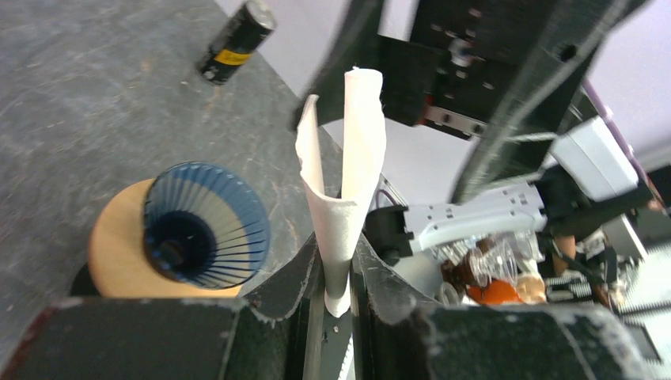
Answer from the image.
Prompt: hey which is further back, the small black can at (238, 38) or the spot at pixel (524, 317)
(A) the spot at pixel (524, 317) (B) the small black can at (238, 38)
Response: (B)

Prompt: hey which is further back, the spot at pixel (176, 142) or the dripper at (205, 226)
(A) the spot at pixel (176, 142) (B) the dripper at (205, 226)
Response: (A)

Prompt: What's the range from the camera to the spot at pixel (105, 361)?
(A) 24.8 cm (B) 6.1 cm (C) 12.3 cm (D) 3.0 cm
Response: (D)

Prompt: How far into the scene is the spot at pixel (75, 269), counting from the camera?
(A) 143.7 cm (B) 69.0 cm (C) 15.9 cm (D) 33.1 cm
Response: (D)

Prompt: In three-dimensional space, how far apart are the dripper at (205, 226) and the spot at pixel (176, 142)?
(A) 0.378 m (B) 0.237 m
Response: (B)

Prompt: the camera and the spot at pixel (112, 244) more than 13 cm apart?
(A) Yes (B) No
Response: (A)

